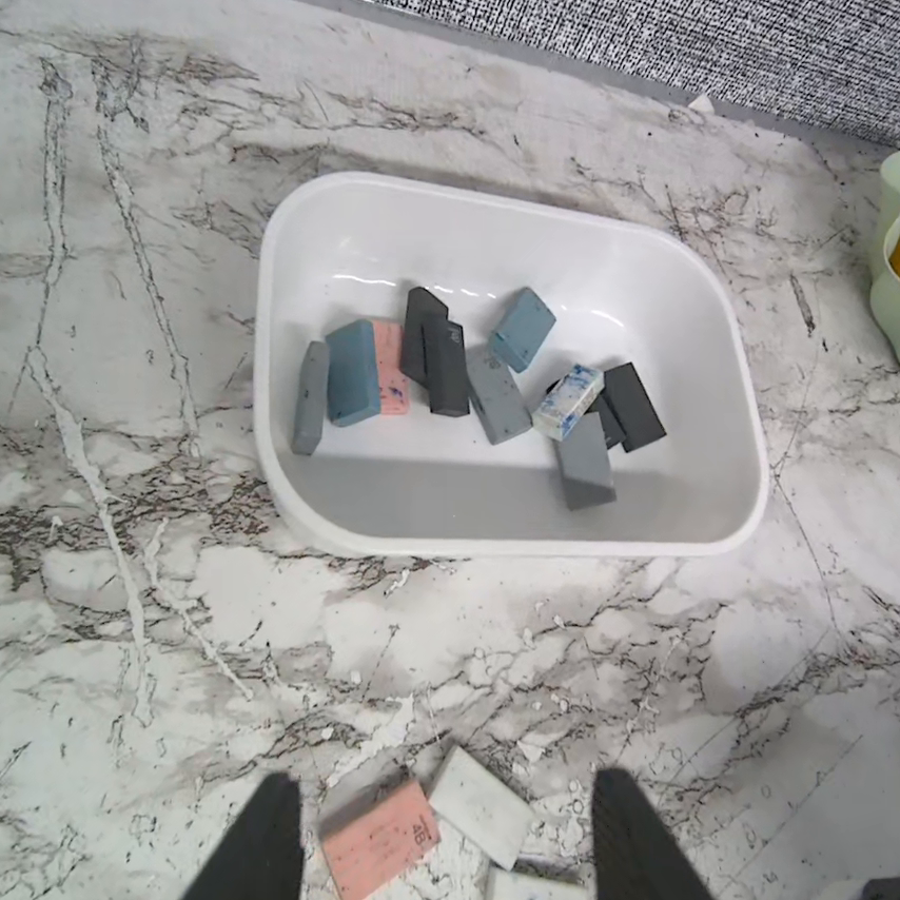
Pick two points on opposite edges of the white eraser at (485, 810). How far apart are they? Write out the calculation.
Actual span ≈ 4.5 cm
Edges: (439, 772), (523, 842)
Span in the image = √((523 - 439)² + (842 - 772)²) = 109 px
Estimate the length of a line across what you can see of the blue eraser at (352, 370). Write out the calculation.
Actual span ≈ 4.5 cm
Edges: (350, 324), (355, 423)
Span in the image = √((355 - 350)² + (423 - 324)²) = 99 px
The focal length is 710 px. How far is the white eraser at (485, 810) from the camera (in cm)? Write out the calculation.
Depth = focal length · actual span / span in the image = 710 · 4.5 / 109 = 29.3 cm
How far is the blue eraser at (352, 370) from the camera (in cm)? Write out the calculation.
Depth = focal length · actual span / span in the image = 710 · 4.5 / 99 = 32.3 cm
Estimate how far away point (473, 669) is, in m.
0.32
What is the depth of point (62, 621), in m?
0.27
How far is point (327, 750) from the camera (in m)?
0.29
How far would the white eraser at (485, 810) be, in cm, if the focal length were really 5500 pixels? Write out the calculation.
Depth = focal length · actual span / span in the image = 5500 · 4.5 / 109 = 227.1 cm
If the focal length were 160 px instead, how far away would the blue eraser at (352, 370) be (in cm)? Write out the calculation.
Depth = focal length · actual span / span in the image = 160 · 4.5 / 99 = 7.3 cm
